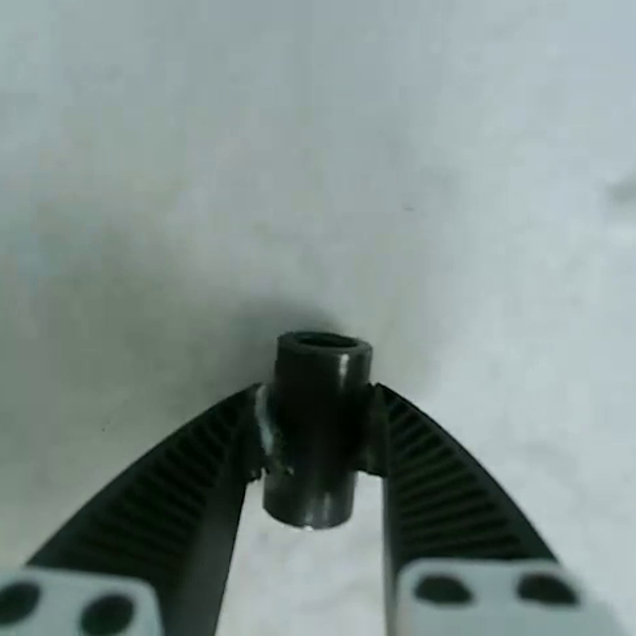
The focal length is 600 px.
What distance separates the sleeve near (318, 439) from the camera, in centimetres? 12.4 cm
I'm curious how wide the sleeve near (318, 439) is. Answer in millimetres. 23 mm
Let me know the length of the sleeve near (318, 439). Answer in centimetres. 4.3 cm
